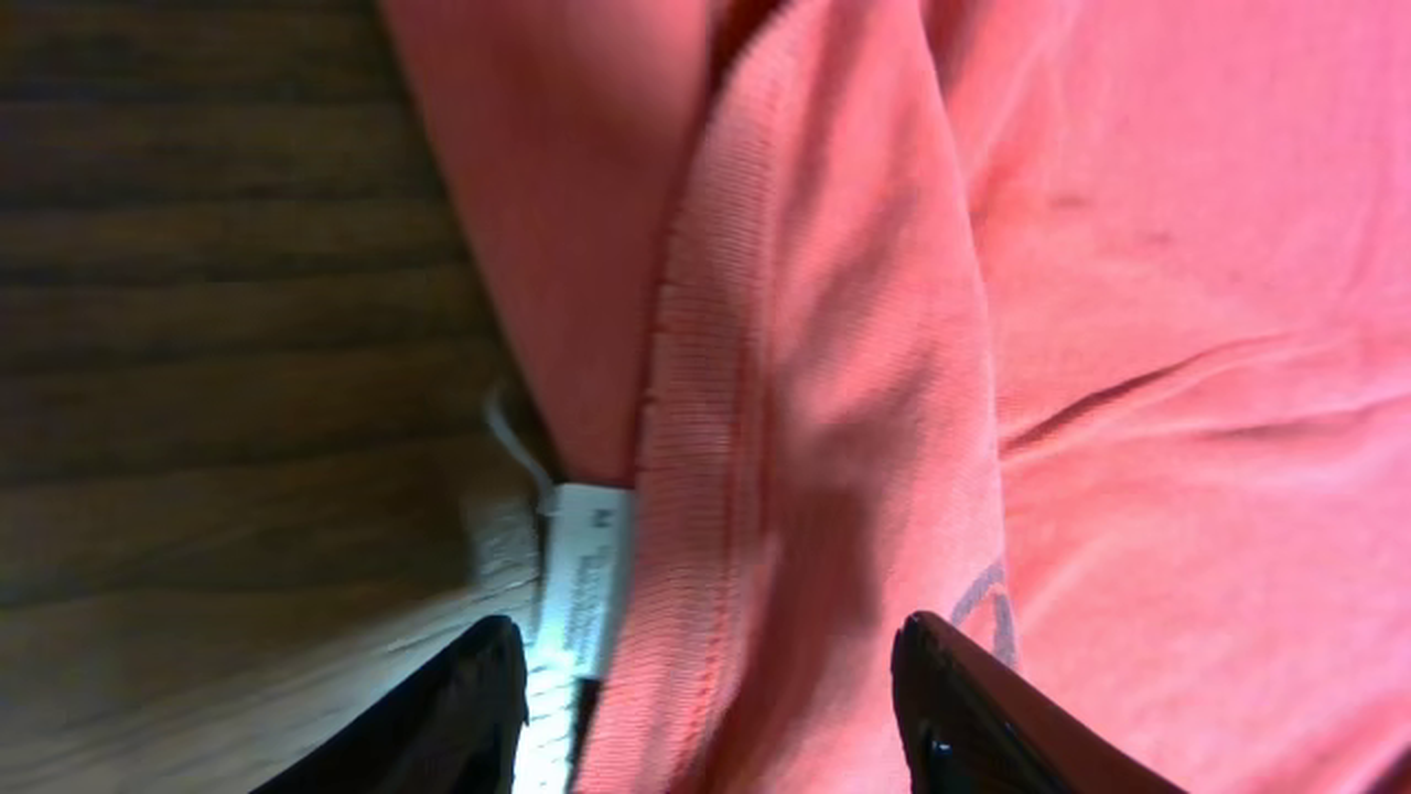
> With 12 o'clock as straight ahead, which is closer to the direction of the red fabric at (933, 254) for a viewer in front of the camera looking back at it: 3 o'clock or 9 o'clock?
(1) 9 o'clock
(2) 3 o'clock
(1)
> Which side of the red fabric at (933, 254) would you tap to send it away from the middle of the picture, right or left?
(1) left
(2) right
(1)
